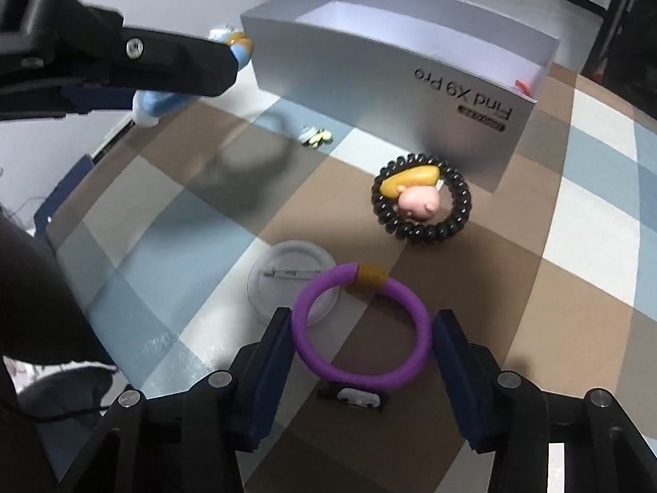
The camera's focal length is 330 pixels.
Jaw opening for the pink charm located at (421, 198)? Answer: 19 millimeters
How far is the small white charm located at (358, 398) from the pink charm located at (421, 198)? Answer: 83 millimeters
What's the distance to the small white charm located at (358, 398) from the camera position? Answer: 94 millimeters
